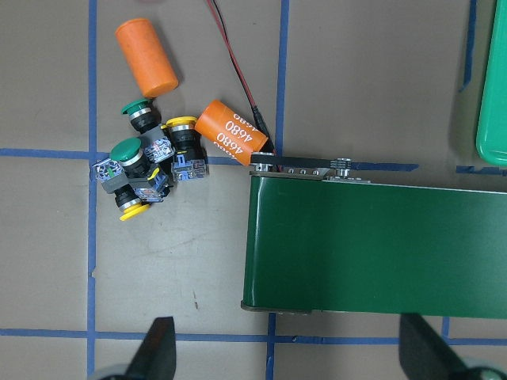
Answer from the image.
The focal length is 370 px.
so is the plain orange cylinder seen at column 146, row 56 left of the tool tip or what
yes

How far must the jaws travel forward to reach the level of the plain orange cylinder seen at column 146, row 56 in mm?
283 mm

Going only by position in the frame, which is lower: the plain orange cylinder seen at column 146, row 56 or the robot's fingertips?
the robot's fingertips

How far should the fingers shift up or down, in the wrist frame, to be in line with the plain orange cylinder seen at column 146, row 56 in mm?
182 mm up

